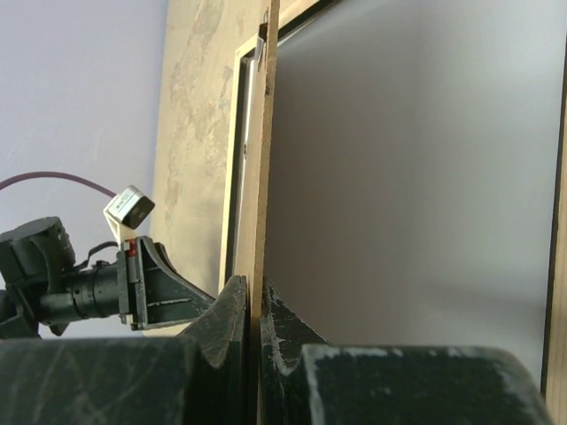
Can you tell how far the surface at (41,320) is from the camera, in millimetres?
Around 397mm.
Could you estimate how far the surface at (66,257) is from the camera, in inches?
Depth: 15.7in.
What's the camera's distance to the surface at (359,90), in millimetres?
The surface at (359,90) sits about 281mm away.
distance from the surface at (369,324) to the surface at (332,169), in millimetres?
Just about 117mm.
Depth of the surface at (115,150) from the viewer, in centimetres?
Depth: 76.4cm.
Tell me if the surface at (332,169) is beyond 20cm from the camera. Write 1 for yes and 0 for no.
1
